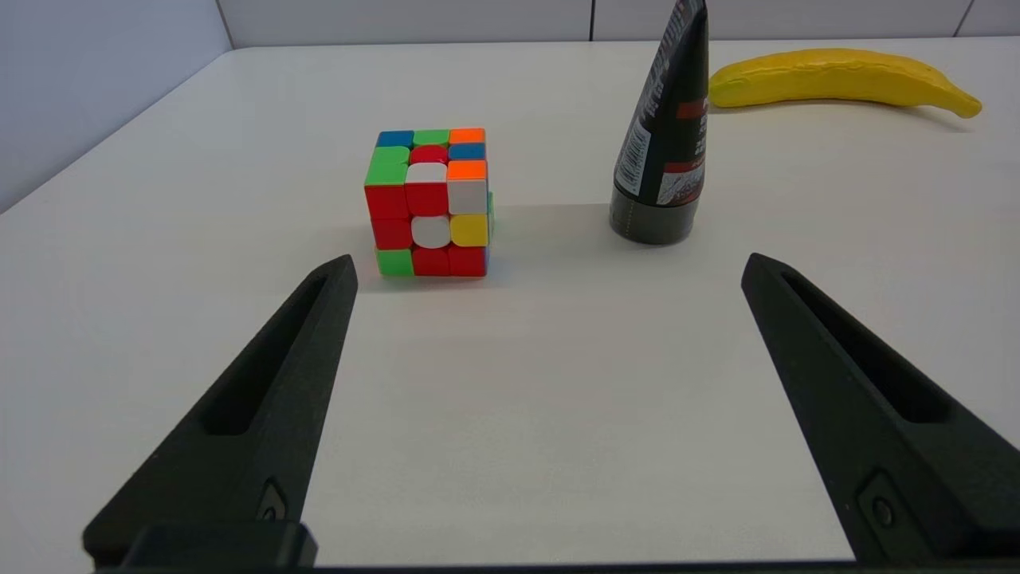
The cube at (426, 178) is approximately 2.3 in in width.
